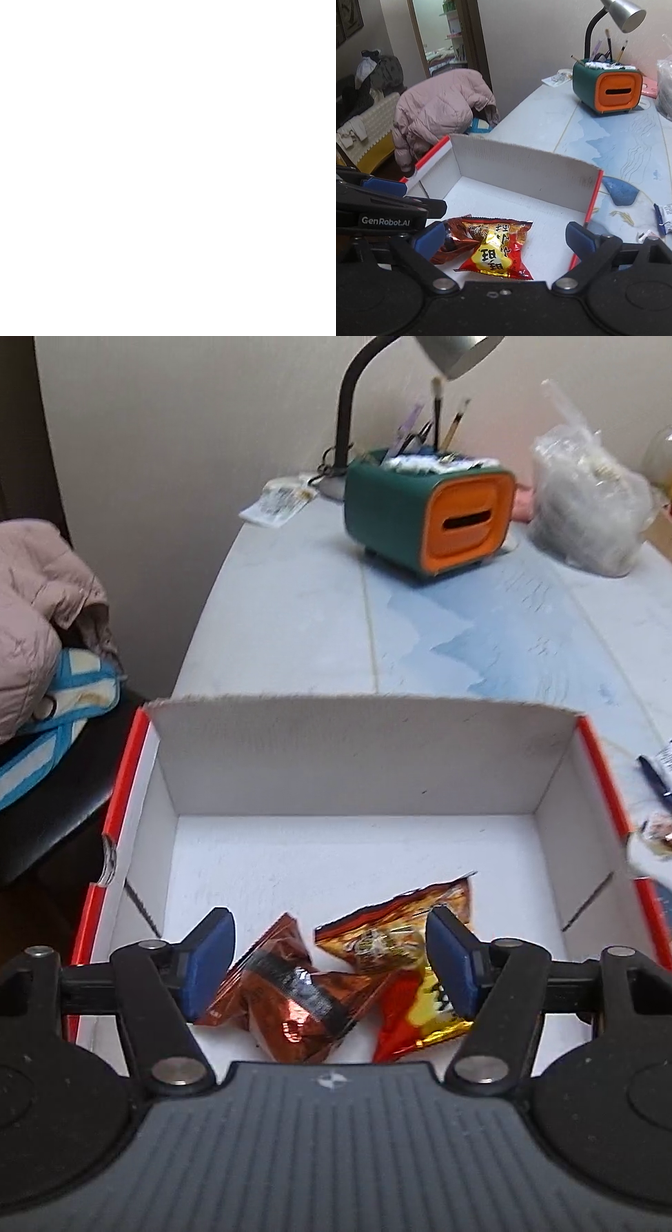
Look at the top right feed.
### Looking at this photo, what's the depth of the lamp seen at <620, 13>?
(A) 78.6 centimetres
(B) 48.4 centimetres
B

### Looking at this photo, what's the depth of the green-and-orange desk organiser seen at <607, 88>?
(A) 20.3 centimetres
(B) 12.9 centimetres
(C) 50.4 centimetres
(D) 32.0 centimetres
C

### Looking at this photo, what's the depth of the dark copper foil pack seen at <451, 242>?
(A) 40.5 centimetres
(B) 18.0 centimetres
(C) 12.0 centimetres
(D) 27.0 centimetres
D

### Looking at this photo, what's the depth of point <629, 157>?
(A) 42.9 centimetres
(B) 61.8 centimetres
(C) 88.9 centimetres
A

### Looking at this photo, what's the depth of the red-and-yellow snack pack seen at <496, 250>?
(A) 12.8 centimetres
(B) 24.9 centimetres
(C) 3.4 centimetres
(D) 6.6 centimetres
B

### Looking at this photo, what's the depth of point <455, 25>?
(A) 248.0 centimetres
(B) 131.3 centimetres
(C) 69.5 centimetres
A

### For point <378, 82> and point <624, 303>, which is farther from the camera?
(A) point <624, 303>
(B) point <378, 82>
B

